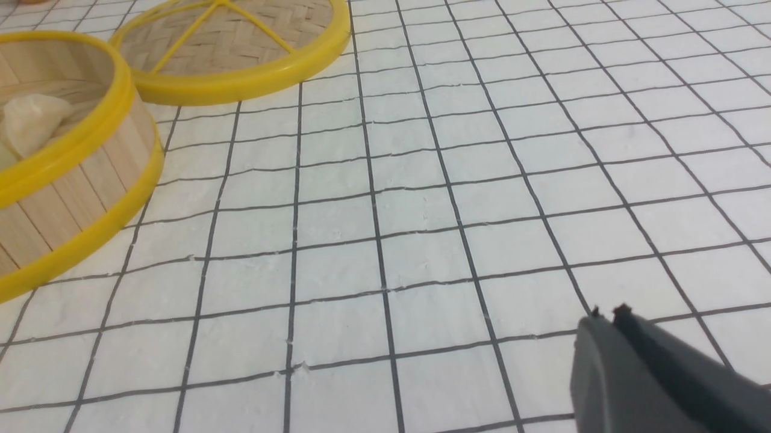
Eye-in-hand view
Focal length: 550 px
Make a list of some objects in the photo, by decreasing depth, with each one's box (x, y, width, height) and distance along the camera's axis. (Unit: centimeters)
yellow woven steamer lid: [110, 0, 240, 105], 45.3 cm
white dumpling: [0, 94, 73, 65], 34.8 cm
yellow bamboo steamer basket: [0, 31, 163, 271], 29.8 cm

